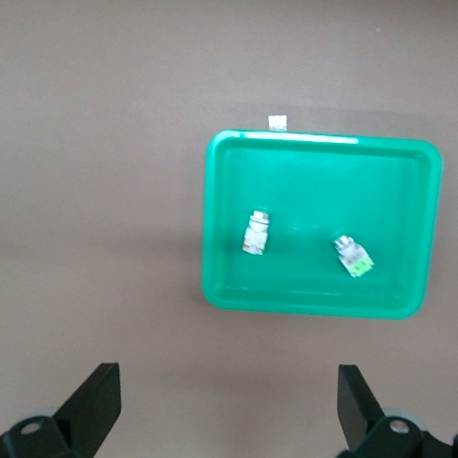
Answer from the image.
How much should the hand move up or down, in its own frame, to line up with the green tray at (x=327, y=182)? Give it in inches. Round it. Move 4 in up.
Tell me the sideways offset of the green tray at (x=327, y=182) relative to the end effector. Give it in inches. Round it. I'd say 5 in right.
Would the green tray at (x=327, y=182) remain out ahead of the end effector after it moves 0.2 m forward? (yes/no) yes
